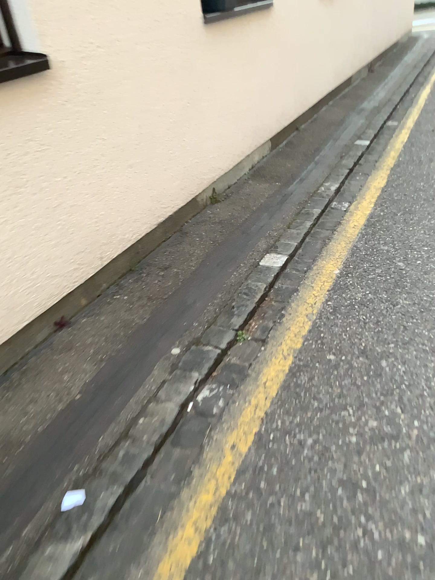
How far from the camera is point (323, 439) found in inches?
60.4

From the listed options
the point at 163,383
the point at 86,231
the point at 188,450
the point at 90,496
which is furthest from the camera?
the point at 86,231

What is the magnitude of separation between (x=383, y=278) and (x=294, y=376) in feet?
2.68

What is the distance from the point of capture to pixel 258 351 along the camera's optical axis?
1.98m

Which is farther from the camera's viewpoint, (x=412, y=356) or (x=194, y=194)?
(x=194, y=194)

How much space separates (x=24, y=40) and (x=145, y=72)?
747 mm

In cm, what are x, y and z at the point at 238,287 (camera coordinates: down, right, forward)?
(2, 10, 234)

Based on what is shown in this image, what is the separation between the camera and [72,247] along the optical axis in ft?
7.05

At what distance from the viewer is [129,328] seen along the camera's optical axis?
6.90 feet

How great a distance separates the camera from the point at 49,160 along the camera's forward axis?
1942 millimetres

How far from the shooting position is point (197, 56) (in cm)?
287

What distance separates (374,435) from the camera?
1521 mm

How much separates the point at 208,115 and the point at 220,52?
0.41 m

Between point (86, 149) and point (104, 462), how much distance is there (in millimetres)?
1327

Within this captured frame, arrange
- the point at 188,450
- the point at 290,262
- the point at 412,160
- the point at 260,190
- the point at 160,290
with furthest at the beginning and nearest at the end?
the point at 412,160
the point at 260,190
the point at 290,262
the point at 160,290
the point at 188,450

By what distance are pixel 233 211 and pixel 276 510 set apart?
6.95 ft

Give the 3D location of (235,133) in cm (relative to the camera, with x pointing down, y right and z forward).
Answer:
(-111, 14, 354)

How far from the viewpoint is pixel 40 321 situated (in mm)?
2064

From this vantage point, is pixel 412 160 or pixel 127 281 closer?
pixel 127 281

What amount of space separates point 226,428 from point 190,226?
161 cm

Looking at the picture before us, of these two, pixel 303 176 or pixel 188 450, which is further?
pixel 303 176

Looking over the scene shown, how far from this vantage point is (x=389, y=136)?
4.44 m

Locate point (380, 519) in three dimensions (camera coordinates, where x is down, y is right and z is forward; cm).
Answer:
(63, 44, 128)
